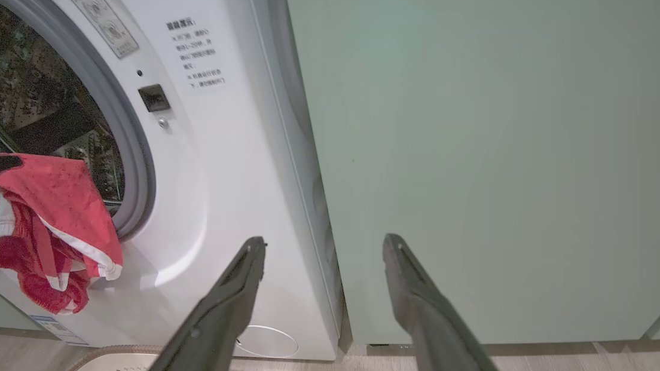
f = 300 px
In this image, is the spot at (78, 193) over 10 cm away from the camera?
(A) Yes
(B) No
A
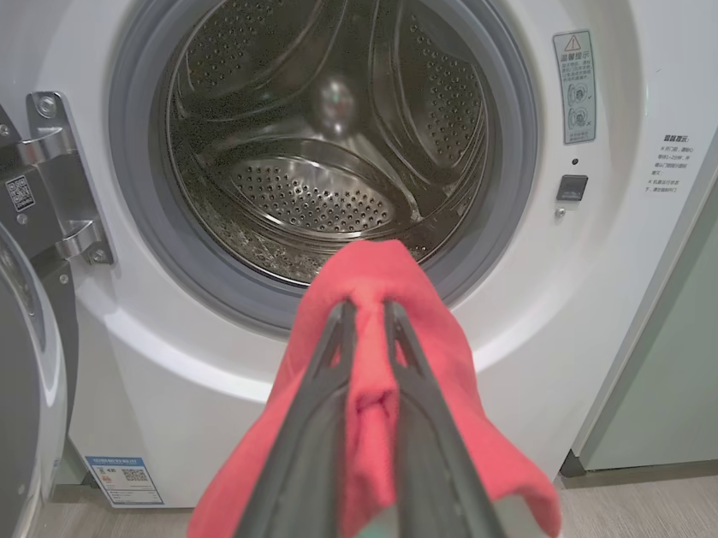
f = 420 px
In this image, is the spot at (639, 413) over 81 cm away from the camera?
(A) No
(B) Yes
A
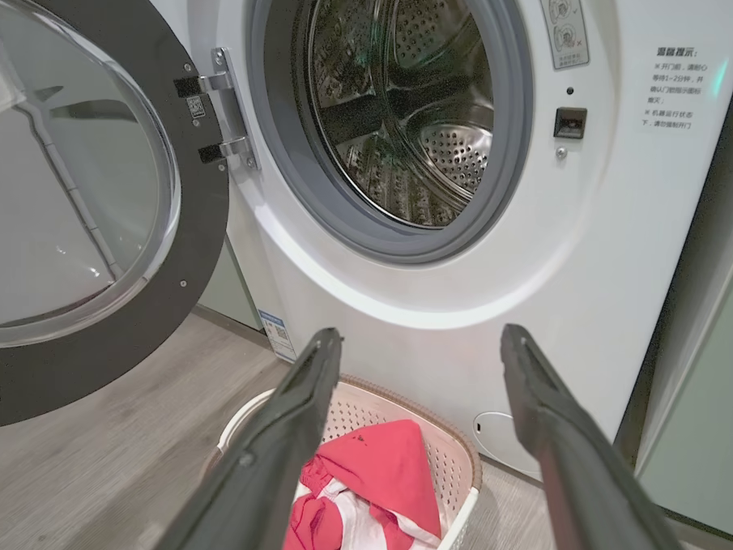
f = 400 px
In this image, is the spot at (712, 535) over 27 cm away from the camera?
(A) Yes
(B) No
A
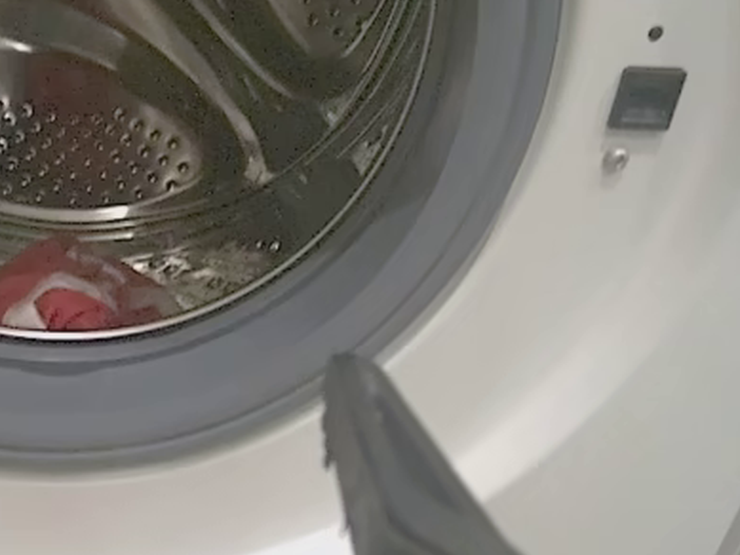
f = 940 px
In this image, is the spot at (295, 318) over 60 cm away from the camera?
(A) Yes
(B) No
B
